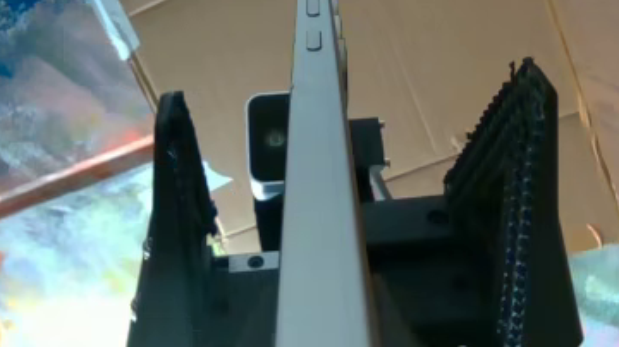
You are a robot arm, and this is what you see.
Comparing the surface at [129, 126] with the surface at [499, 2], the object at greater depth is the surface at [129, 126].
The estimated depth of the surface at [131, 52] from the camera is 33.3 inches.
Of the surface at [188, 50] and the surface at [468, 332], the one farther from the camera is the surface at [188, 50].
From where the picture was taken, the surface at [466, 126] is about 32.6 inches away.
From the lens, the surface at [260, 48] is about 32.3 inches away.
